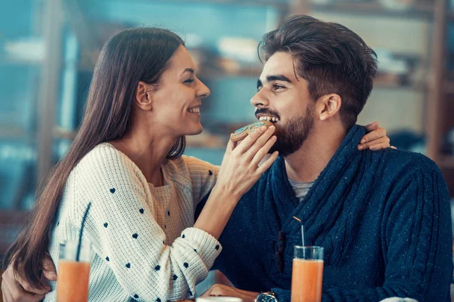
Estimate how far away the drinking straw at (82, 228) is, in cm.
205.8
